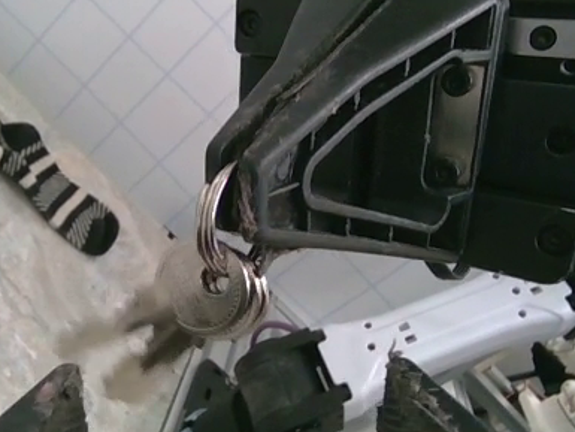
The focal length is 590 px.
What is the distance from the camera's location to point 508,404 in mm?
1299

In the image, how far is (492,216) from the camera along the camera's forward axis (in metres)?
0.15

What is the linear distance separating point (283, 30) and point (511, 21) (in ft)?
0.19

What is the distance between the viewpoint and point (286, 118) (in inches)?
3.82

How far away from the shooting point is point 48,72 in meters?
0.71

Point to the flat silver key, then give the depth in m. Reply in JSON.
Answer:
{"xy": [203, 293], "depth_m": 0.095}

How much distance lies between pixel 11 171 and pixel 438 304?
0.39 m

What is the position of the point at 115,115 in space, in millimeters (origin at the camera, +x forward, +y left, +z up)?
(725, 219, 127)

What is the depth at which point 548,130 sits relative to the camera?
0.15 meters

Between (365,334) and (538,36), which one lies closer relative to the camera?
(538,36)

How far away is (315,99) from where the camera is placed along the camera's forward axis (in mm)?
101

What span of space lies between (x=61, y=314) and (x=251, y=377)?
17.1 centimetres

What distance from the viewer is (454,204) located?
5.63 inches

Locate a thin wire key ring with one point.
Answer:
(208, 221)

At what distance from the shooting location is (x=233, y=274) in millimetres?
94

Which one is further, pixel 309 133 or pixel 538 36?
pixel 538 36

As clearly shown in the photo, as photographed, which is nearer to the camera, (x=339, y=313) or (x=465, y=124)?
(x=465, y=124)

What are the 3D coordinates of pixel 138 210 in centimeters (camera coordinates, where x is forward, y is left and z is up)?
(67.9, 17.7, 0.7)

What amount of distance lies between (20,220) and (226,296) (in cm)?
47.9
